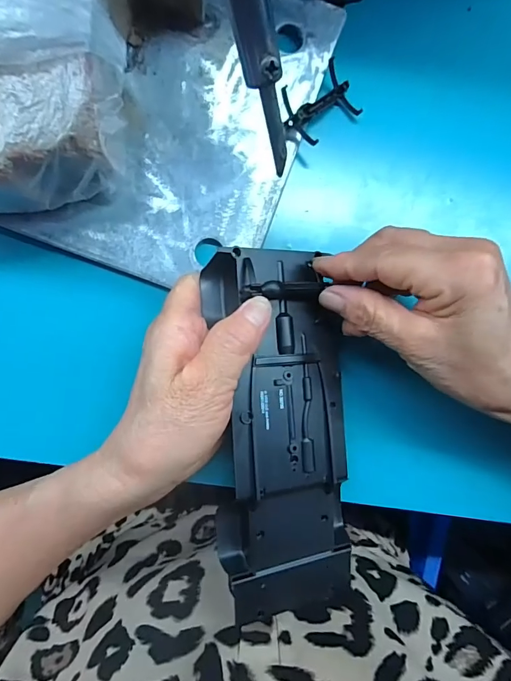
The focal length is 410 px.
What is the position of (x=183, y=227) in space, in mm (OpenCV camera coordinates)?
(-44, -69, 251)

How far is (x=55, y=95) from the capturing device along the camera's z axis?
0.634 feet

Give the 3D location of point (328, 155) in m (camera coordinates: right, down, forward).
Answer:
(0.047, -0.118, 0.262)

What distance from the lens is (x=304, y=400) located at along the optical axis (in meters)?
0.227

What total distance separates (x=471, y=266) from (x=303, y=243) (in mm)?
114

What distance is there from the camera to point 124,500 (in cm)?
20.1

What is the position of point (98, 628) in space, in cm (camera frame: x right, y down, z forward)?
(-8.8, 16.2, 22.9)

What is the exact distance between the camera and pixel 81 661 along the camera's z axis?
0.215 meters

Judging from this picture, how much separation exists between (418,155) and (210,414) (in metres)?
0.218

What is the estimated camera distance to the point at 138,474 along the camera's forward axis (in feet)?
0.635

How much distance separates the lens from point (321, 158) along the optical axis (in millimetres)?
262

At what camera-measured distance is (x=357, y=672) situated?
202mm

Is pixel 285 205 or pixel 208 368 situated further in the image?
pixel 285 205

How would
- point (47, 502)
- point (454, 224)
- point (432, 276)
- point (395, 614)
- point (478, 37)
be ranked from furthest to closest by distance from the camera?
point (478, 37)
point (454, 224)
point (395, 614)
point (47, 502)
point (432, 276)

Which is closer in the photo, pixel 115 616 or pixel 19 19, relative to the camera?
pixel 19 19

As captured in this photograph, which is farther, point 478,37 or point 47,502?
point 478,37

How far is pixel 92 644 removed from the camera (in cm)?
22.0

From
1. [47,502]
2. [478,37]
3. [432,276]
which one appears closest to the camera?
[432,276]

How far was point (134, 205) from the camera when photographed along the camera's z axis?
0.821 ft

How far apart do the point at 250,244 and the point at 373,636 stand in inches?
8.95

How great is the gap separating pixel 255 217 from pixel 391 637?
0.244 metres

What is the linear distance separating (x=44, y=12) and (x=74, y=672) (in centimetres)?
32.1

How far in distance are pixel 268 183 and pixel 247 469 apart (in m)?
0.169
